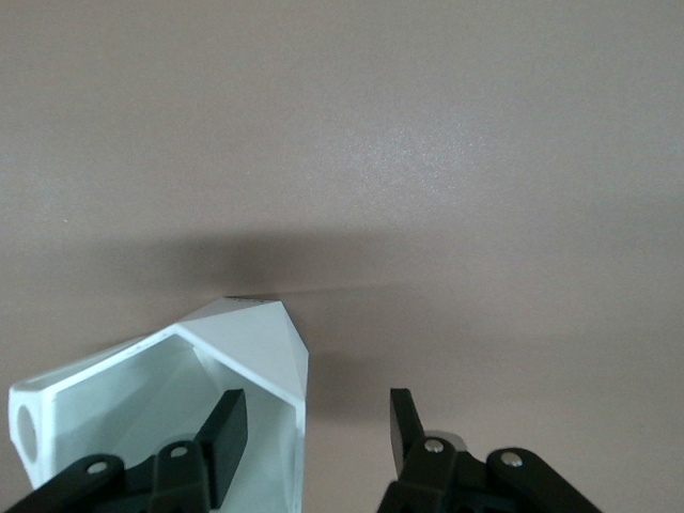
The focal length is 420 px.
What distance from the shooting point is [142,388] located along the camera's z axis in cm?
17.4

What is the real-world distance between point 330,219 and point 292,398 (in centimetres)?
9.7

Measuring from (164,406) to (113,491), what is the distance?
0.079m

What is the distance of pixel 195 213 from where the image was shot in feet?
0.680

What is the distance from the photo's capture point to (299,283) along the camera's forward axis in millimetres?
212

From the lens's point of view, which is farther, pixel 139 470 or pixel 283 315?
pixel 283 315

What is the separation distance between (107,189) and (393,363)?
6.70 inches

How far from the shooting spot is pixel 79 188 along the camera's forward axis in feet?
0.673

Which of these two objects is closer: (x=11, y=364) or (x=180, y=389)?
(x=180, y=389)

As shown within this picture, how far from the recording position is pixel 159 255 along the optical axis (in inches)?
8.20

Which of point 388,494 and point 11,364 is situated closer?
point 388,494

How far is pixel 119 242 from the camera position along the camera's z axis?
0.680ft

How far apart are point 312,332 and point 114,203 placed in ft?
0.391

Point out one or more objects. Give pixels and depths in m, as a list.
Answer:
- cup (251, 347): 0.151 m

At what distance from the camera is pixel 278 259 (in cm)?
21.1

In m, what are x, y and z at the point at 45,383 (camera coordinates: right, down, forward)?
(-0.107, 0.045, 0.146)

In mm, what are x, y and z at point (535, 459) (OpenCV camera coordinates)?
(49, 52, 105)

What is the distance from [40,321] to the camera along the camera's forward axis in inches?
8.29
